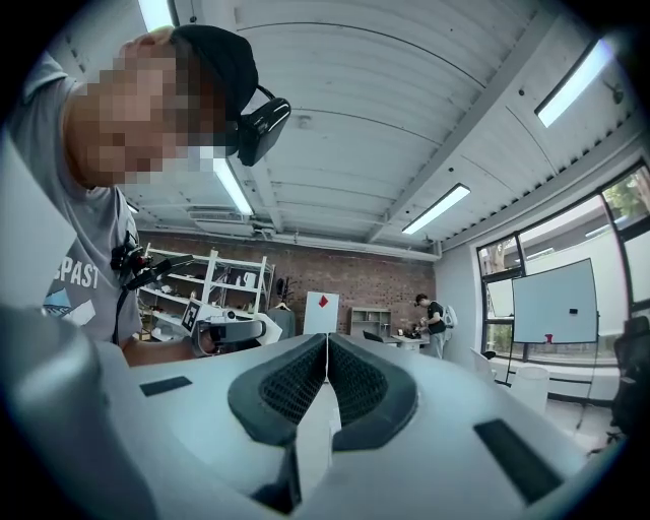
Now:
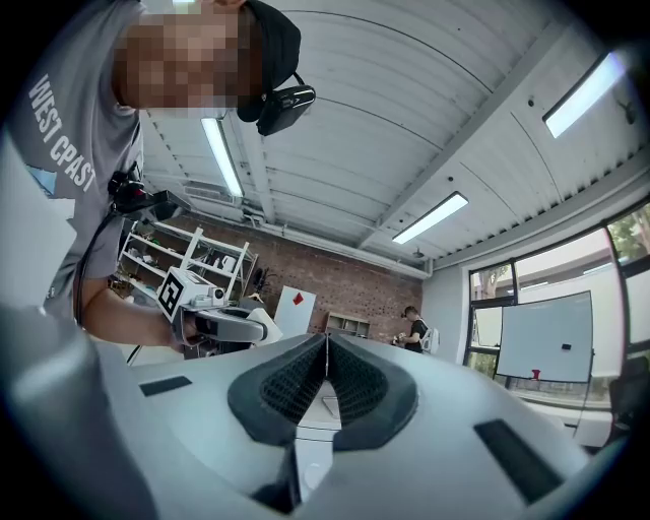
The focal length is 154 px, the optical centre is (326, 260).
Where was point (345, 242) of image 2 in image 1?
[355, 238]
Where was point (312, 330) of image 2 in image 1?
[339, 327]
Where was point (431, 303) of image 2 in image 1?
[444, 283]
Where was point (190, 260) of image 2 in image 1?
[211, 283]
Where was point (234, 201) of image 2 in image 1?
[243, 219]
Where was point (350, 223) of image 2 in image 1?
[359, 222]
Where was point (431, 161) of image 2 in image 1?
[431, 157]
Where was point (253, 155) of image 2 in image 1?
[257, 173]
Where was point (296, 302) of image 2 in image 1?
[321, 304]
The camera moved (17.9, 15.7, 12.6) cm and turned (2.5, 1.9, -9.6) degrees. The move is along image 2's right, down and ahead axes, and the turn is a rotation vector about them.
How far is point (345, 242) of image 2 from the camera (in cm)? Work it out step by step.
In image 1: (355, 238)
Lens distortion: small
Without the rotation = (355, 238) rotated by (-2.5, -1.9, 9.6) degrees = (352, 250)
Disparity in y = 250 - 242 = 8 px, too small to triangulate
Depth by eye: about 348.4 cm
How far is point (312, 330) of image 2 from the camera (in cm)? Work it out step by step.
In image 1: (339, 327)
Lens distortion: small
Without the rotation = (339, 327) rotated by (-2.5, -1.9, 9.6) degrees = (322, 336)
Disparity in x = 322 - 312 = 10 px
Pixels from centre = 322 - 326 = -4 px
Depth = (focal length * move right - pixels from centre * move ahead) / disparity = (154 * 17.9 - (-4) * 12.6) / 10 = (2756.6 - (-50.4)) / 10 = 2807 / 10 = 280.7 cm
